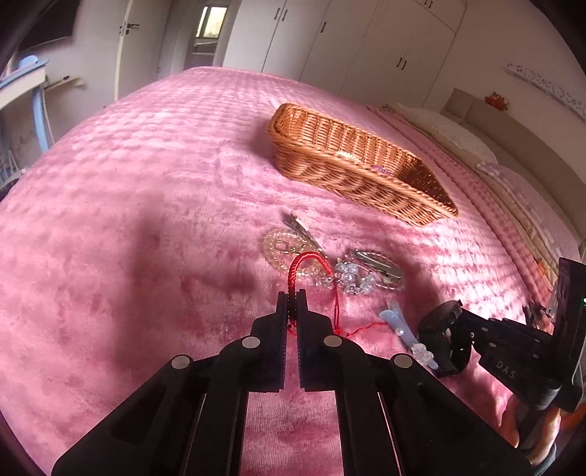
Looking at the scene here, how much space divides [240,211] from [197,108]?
324 mm

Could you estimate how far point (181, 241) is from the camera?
0.162m

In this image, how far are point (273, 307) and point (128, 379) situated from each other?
0.110m

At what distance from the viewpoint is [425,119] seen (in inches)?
42.72

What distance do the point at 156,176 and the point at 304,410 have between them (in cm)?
24.7

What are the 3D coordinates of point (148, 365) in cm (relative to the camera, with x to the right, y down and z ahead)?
(-8.3, 7.1, 9.6)

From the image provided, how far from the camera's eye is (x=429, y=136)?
101.8 cm

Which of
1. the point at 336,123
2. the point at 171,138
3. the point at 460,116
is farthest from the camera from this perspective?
the point at 460,116

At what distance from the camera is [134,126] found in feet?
0.871

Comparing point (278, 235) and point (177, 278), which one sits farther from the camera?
point (278, 235)

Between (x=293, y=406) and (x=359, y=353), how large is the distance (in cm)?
7.7

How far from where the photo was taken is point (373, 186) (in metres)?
0.255

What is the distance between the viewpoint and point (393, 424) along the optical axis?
0.154 ft

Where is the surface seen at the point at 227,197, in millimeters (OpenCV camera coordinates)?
(-64, -44, 213)

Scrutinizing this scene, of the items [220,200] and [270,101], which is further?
[270,101]

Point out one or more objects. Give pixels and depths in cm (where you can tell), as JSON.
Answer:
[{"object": "pale blue clip", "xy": [397, 322], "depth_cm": 16.6}, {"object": "amber bead bracelet", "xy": [278, 249]}, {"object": "red cord bracelet", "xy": [308, 261]}]

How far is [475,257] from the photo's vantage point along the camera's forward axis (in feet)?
1.071

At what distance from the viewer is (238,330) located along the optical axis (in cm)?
13.1
